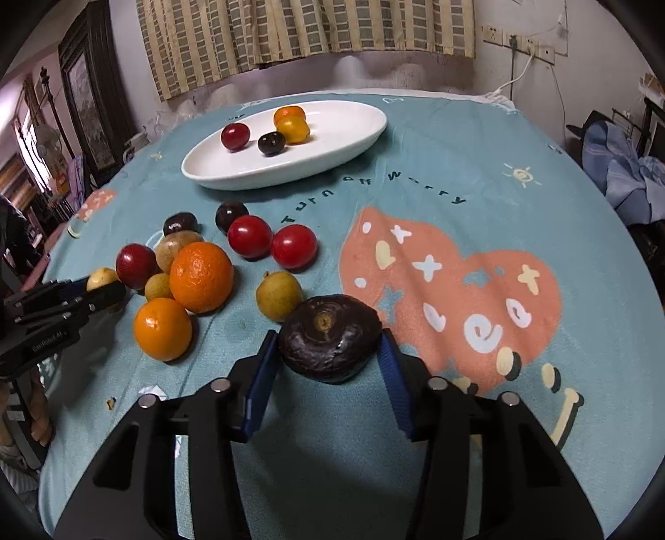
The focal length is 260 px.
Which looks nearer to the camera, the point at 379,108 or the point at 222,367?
the point at 222,367

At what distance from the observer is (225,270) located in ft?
0.47

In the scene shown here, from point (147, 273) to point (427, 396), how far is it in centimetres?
20.6

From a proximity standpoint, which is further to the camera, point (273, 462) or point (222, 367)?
point (222, 367)

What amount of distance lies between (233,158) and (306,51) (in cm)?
74.0

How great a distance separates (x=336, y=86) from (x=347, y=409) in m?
1.14

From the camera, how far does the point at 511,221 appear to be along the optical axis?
156 mm

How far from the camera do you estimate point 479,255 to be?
0.14 meters

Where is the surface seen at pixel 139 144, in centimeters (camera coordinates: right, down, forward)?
(-80.7, -53.9, 76.4)

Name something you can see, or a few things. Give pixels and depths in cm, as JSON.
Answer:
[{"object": "dark wrinkled fruit", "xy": [331, 343], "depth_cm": 10.6}]

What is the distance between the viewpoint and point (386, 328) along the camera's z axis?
0.12 m

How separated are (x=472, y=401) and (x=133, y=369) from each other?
191 millimetres

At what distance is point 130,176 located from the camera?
0.37 m

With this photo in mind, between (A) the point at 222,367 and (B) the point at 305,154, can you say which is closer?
(A) the point at 222,367

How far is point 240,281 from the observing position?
0.540 feet

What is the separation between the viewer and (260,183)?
21.1 centimetres

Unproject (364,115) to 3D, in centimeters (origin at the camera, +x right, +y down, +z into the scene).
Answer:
(4.7, -21.0, 29.6)

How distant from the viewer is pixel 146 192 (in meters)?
0.30
